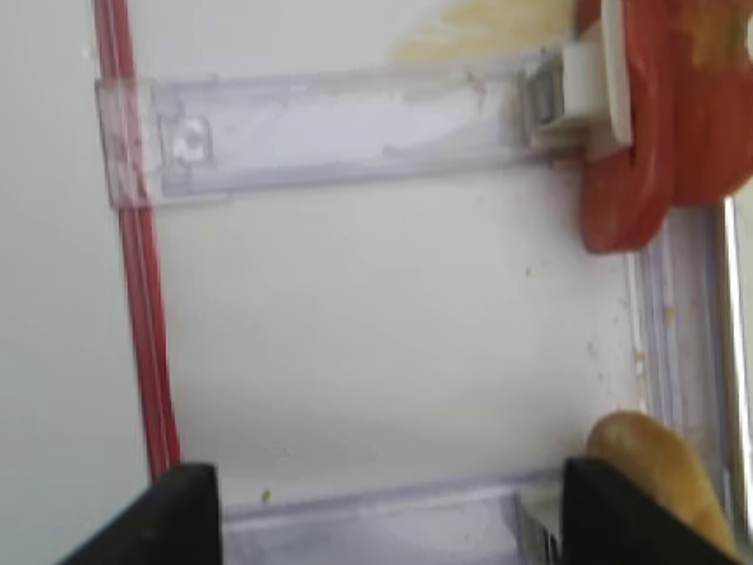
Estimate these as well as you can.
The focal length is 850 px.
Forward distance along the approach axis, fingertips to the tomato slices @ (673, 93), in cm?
14.0 cm

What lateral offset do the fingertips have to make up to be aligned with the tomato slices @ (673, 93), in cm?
right by 7.9 cm

